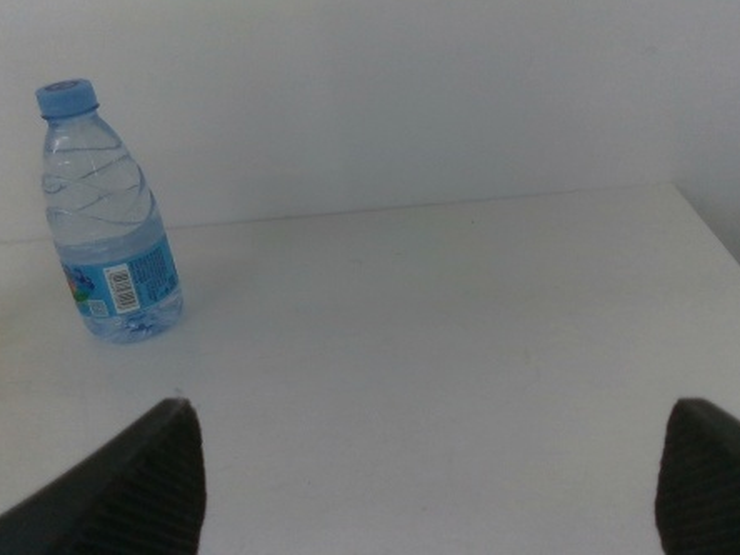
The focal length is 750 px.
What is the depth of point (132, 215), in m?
0.47
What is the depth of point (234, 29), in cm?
58.8
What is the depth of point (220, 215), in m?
0.67
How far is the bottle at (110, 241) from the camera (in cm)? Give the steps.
Actual span ≈ 16.7 cm
Opposite edges: (61, 82), (141, 339)
Span in the image = √((141 − 61)² + (339 − 82)²) = 269 px
Distance = focal length × actual span / span in the image = 750 × 16.7 / 269 = 46.6 cm
